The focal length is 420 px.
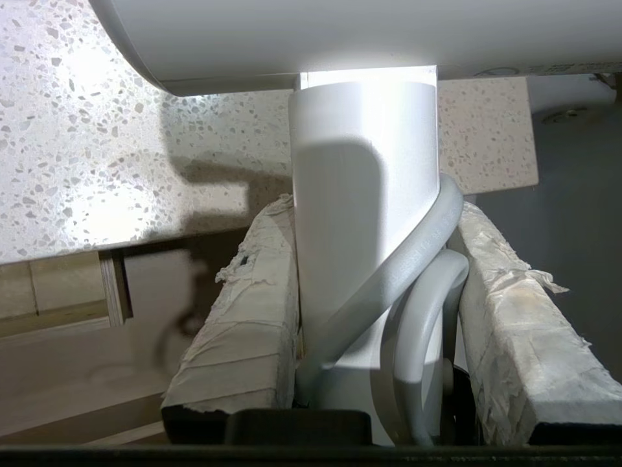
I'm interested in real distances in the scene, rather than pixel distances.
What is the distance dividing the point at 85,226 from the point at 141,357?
2.051 ft

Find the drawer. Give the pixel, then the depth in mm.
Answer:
(21, 363), 720 mm

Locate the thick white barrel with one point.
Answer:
(416, 32)

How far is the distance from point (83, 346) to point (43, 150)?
632 mm

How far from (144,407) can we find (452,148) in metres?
0.697

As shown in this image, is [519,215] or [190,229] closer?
[190,229]

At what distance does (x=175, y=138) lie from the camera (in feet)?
0.816

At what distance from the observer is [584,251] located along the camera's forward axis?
0.955m

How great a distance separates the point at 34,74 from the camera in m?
0.226

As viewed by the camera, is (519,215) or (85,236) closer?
(85,236)

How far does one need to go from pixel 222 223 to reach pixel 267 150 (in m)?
0.054

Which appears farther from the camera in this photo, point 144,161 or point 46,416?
point 46,416

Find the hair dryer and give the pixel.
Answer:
(364, 161)

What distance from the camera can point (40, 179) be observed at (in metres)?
0.226

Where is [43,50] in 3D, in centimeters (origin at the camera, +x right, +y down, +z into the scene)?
(-14.0, -9.6, 22.8)

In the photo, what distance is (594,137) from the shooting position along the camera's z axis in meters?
0.843

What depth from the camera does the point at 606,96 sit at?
0.721m

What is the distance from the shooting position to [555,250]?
0.997m

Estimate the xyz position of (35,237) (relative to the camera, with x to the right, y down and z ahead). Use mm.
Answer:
(-142, 2, 224)

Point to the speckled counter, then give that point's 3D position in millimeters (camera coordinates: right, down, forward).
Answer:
[53, 130], at (-135, -54, 228)

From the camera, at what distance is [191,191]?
25.0 cm
